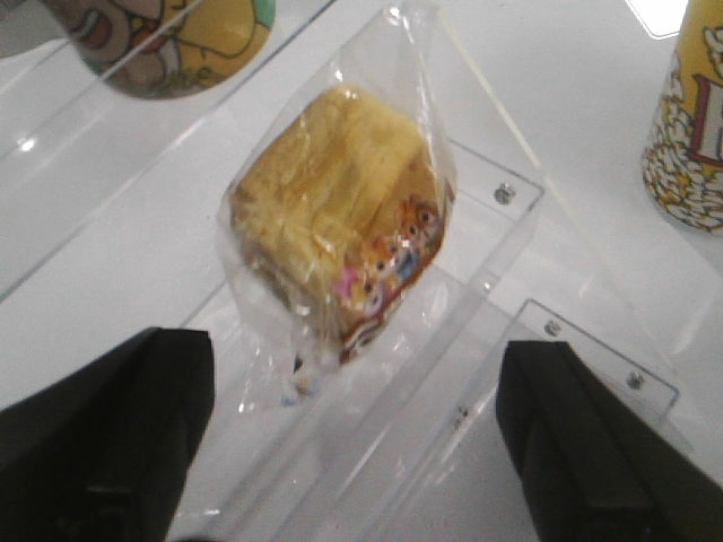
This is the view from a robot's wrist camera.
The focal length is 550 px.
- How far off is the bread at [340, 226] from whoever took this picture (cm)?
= 16.2
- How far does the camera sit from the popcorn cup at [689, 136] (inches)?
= 11.0
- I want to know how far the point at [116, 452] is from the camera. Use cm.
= 7.7
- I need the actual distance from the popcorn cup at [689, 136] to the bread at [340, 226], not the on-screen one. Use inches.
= 8.4
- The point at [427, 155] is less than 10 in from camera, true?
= Yes
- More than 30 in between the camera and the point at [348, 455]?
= No
